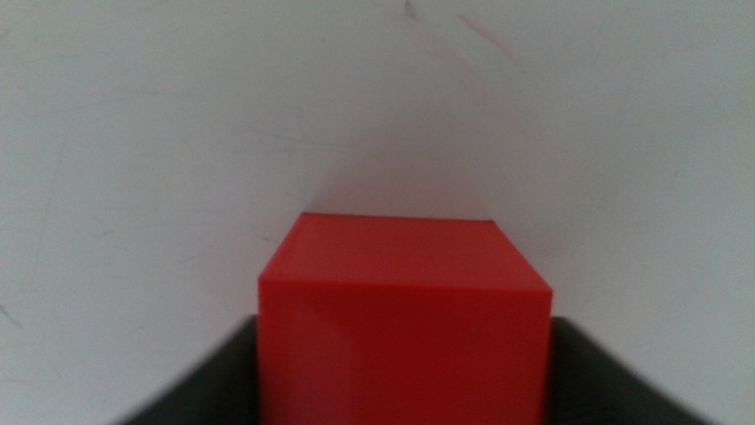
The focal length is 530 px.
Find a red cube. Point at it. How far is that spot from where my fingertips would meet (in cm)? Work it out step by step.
Where the fingertips would meet: at (407, 353), depth ≈ 11.9 cm
Red cube: at (405, 318), depth ≈ 9.8 cm
Ahead = object depth − fingertip depth = 9.8 − 11.9 = -2.1 cm
Right of the fingertips ≈ -0.2 cm
Down from the fingertips ≈ -1.2 cm
Distance = √(ahead² + right² + down²) = √((-2.1)² + (-0.2)² + (-1.2)²) = 2.4 cm
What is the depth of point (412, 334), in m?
0.098
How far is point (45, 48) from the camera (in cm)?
14.0
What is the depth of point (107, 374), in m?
0.159
